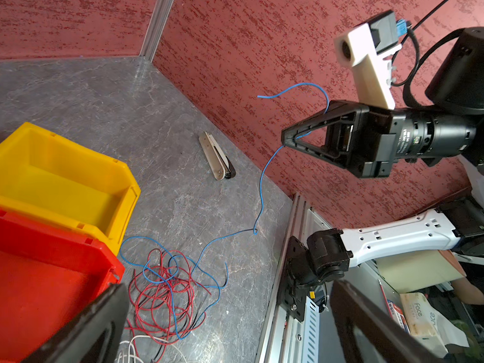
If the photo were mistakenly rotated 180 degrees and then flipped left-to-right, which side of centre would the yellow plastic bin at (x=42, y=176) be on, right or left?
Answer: left
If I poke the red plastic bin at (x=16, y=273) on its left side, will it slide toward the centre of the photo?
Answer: yes
